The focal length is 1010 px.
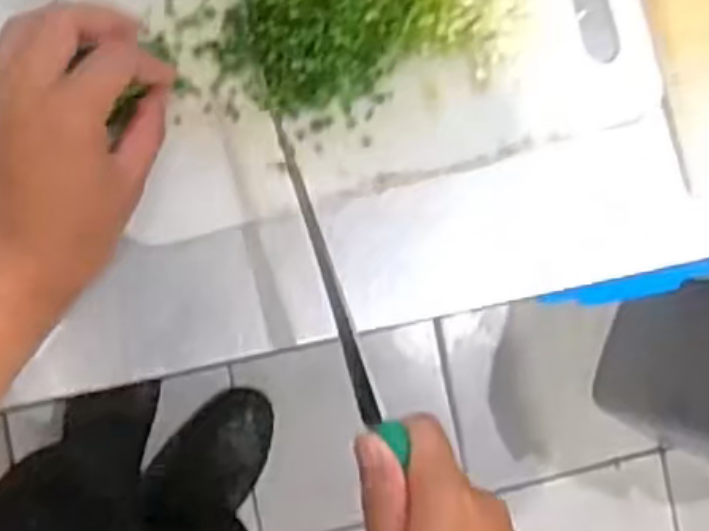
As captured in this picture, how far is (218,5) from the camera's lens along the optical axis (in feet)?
1.777

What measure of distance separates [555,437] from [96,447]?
2.044 feet

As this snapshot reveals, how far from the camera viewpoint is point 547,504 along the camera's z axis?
1459mm

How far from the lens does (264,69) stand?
540 millimetres

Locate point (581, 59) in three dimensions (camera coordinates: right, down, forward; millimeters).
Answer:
(131, -119, 585)

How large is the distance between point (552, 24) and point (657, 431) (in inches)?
42.24

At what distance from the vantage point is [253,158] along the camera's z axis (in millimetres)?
544

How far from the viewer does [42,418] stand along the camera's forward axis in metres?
1.354

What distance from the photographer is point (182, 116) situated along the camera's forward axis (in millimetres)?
541

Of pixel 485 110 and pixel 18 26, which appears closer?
pixel 18 26

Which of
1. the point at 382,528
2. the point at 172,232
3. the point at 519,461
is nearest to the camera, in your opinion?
the point at 382,528

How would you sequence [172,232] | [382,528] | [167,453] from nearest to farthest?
[382,528] < [172,232] < [167,453]

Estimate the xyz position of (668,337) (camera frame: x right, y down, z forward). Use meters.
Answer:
(0.447, 0.101, 1.482)

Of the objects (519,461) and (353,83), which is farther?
(519,461)

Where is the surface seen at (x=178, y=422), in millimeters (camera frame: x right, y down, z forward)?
(-228, 202, 1324)

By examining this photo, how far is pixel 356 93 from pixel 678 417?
1114 mm

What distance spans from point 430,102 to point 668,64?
0.143m

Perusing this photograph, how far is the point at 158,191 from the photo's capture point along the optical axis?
542mm

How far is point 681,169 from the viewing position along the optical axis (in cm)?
60.3

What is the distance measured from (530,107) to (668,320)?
38.33 inches

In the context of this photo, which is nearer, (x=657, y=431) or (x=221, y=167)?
(x=221, y=167)

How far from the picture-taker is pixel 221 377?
135.1 centimetres

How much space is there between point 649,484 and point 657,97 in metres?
1.012
